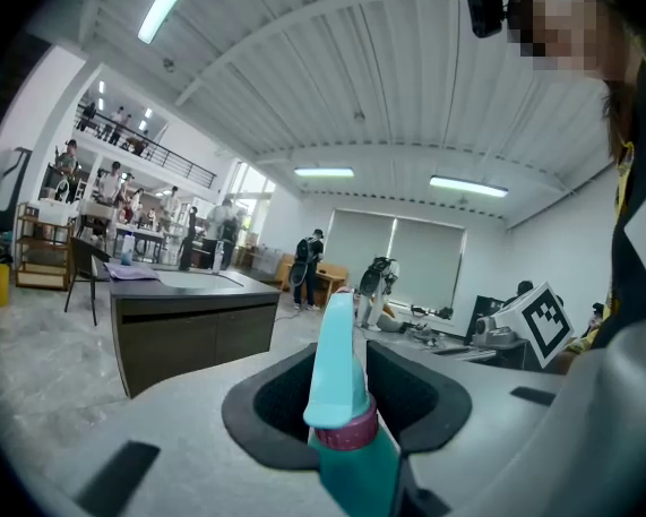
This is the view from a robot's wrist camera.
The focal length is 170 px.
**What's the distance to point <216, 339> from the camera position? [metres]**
0.670 metres

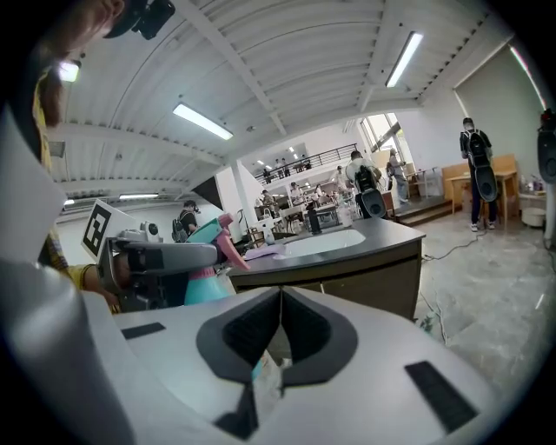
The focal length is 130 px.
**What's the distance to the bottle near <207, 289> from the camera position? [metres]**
0.126 metres

